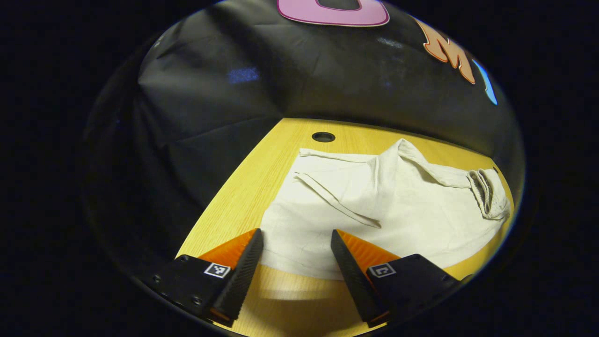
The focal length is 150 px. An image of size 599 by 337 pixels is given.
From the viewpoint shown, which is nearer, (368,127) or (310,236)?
(310,236)

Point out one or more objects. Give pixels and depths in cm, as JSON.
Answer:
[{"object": "yellow wooden table", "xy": [261, 178], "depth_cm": 22.3}]

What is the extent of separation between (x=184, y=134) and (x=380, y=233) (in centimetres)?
51.6

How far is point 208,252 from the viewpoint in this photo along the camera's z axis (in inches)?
3.19

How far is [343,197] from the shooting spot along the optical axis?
7.02 inches

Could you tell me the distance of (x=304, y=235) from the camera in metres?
0.14

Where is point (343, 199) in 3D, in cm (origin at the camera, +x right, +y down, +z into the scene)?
(5.4, 4.0, 17.6)

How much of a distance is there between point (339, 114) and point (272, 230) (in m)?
0.38

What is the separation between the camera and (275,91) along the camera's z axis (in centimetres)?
35.0

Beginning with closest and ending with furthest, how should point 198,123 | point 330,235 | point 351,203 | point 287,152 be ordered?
point 330,235
point 351,203
point 287,152
point 198,123

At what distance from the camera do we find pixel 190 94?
288 millimetres

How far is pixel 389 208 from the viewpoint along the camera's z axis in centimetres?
15.4

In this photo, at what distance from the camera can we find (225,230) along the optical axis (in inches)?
5.53

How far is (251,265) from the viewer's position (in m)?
0.09

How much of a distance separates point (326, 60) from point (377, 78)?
0.14 m

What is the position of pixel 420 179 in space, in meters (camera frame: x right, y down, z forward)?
(0.199, 0.015, 0.189)

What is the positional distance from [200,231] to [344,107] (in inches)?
17.18

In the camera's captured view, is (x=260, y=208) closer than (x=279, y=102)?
Yes
